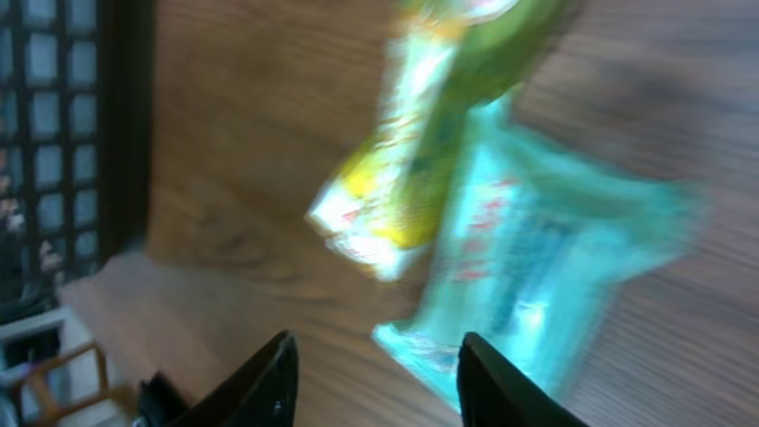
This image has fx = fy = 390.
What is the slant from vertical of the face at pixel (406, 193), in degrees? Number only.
37
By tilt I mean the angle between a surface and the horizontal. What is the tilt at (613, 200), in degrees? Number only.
11
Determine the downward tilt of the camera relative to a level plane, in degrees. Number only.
55
